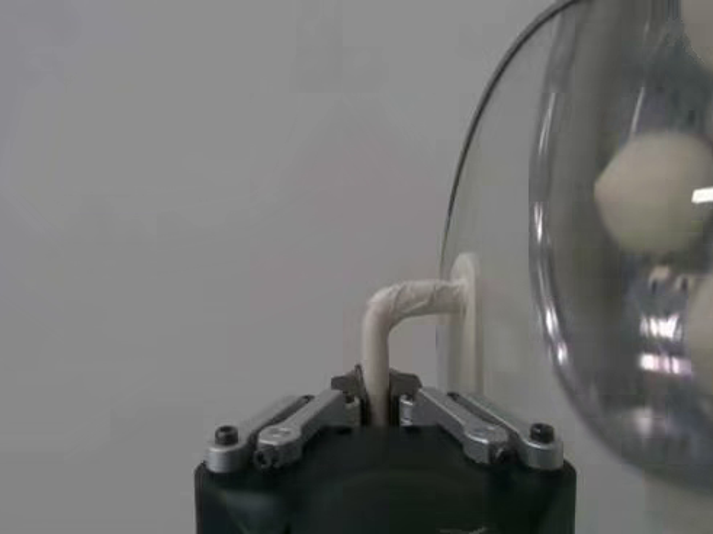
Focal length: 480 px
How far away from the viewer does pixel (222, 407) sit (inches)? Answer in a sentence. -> The estimated depth of pixel (222, 407) from the camera is 21.1 inches.
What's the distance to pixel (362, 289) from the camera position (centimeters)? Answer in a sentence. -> The range from the camera to pixel (362, 289) is 54.8 centimeters.
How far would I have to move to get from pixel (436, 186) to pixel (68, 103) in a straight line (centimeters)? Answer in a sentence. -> Measured point to point, pixel (436, 186) and pixel (68, 103) are 42.2 centimeters apart.
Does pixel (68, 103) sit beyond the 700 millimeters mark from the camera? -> No
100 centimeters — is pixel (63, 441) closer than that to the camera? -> Yes
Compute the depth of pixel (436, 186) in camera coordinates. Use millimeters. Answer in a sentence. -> Seen from the camera, pixel (436, 186) lies at a depth of 557 millimeters.
